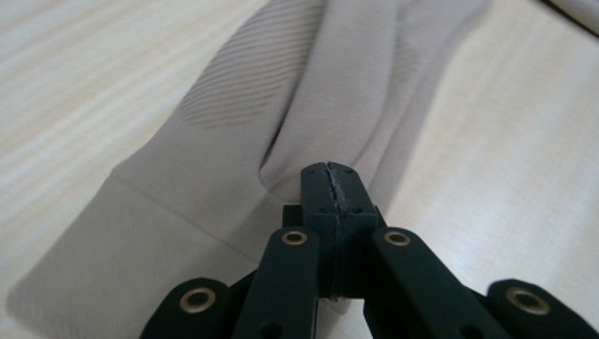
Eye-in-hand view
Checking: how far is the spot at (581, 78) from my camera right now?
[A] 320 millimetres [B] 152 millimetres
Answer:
B
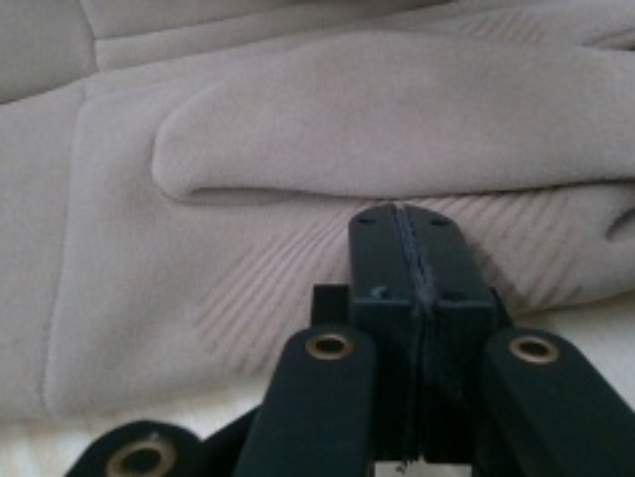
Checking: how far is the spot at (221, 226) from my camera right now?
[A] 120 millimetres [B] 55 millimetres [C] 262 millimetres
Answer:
A
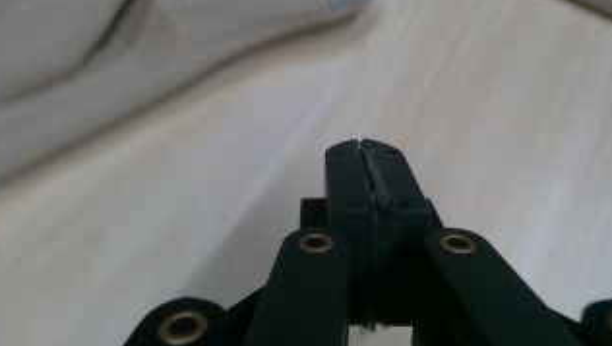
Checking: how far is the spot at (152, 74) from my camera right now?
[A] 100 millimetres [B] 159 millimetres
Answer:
B
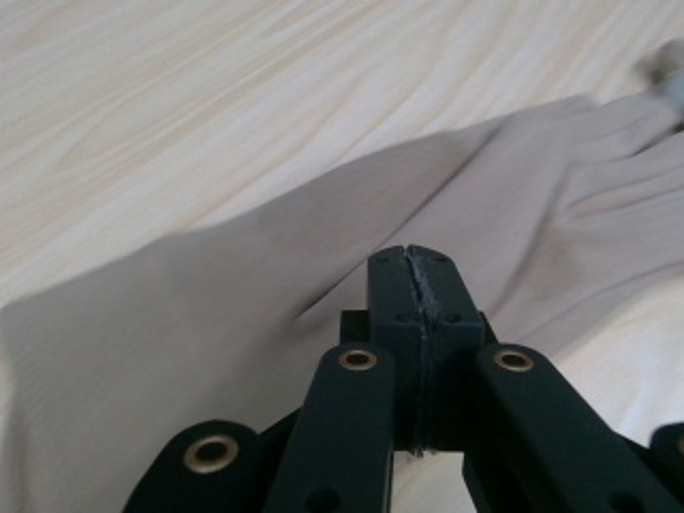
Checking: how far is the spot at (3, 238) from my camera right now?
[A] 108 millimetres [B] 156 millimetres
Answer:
B
